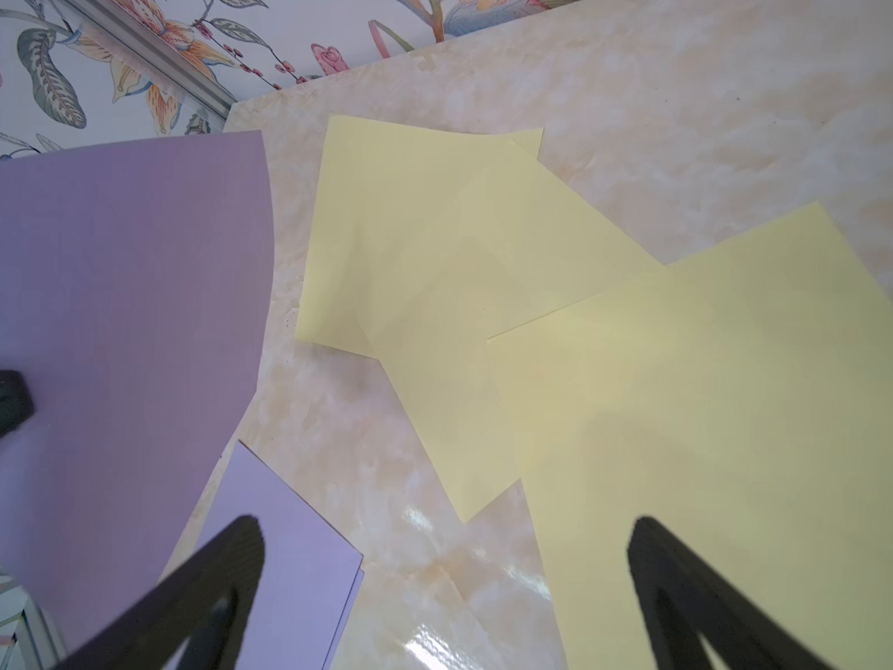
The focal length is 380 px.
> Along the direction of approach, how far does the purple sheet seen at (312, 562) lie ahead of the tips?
Looking down the gripper's axis, the fingertips are behind the purple sheet seen at (312, 562) by 135 mm.
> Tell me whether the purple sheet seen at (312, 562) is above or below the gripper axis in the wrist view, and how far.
In the gripper's frame, the purple sheet seen at (312, 562) sits relative to its pointing line, up or down, at 209 mm down.
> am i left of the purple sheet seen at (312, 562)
no
